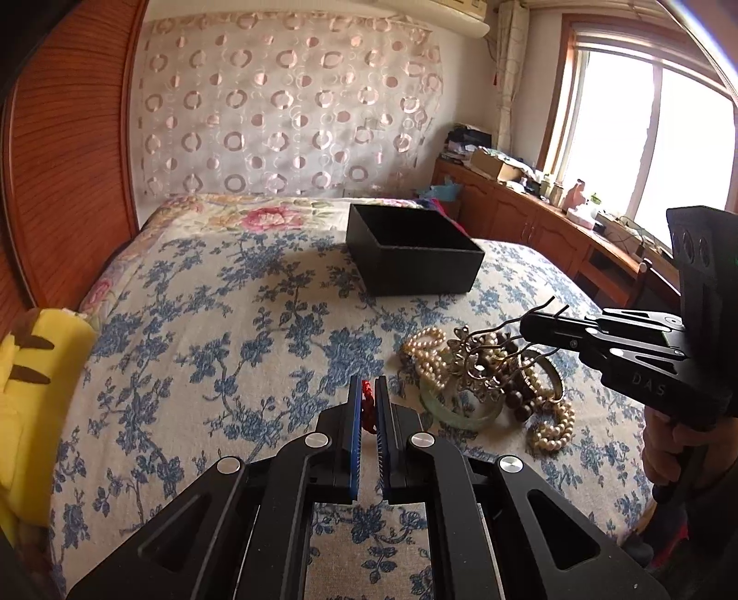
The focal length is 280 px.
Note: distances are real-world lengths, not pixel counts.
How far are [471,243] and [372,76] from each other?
79.51 inches

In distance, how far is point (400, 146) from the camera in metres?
1.920

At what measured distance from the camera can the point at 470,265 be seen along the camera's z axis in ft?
0.965

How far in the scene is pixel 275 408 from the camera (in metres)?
0.177

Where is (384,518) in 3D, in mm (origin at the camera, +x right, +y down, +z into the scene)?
(9, 115, 130)

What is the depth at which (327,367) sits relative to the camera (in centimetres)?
21.2

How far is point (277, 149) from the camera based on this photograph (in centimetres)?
170.3

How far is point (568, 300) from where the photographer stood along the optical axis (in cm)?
36.6

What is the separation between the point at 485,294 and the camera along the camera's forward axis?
0.331m

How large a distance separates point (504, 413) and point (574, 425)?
7.9 cm

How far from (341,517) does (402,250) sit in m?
0.222

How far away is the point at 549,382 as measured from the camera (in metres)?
0.228

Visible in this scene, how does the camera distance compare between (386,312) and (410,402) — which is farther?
(386,312)

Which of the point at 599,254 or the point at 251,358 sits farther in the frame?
the point at 599,254

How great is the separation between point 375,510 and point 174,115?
2278 mm

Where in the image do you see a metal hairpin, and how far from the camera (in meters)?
(480, 365), 0.213 meters

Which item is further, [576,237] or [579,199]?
[579,199]

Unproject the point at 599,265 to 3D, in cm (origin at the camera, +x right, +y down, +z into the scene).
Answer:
(112.6, -23.7, 102.8)
